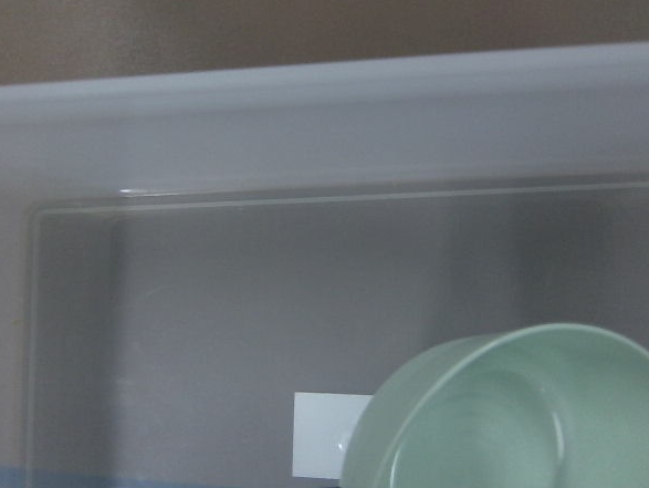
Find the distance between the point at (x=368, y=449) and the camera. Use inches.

7 inches.

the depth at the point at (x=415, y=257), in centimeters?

The point at (x=415, y=257) sits about 22 centimeters away.

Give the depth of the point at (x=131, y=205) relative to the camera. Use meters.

Maybe 0.24 meters.

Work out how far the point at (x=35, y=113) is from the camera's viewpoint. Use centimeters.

Around 14 centimeters.

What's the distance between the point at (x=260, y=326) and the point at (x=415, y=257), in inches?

Somewhere around 3 inches.

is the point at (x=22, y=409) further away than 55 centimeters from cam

Nope.

